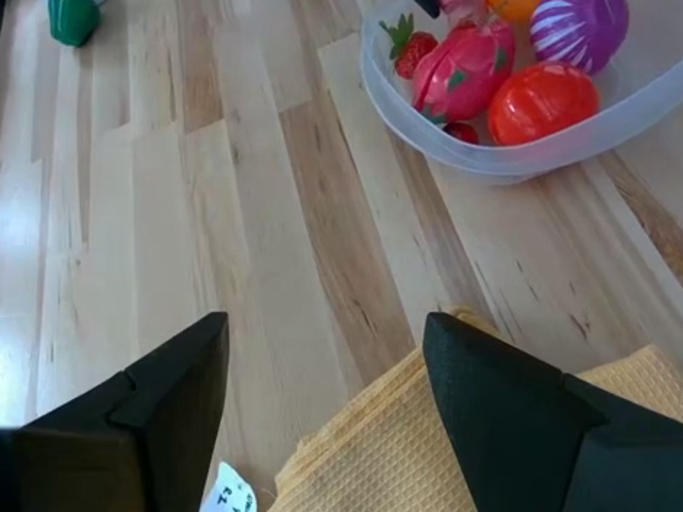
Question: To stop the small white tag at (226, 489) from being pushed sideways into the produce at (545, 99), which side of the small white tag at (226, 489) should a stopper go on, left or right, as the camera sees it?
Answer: right

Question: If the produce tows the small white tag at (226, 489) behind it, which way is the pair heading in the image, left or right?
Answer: right

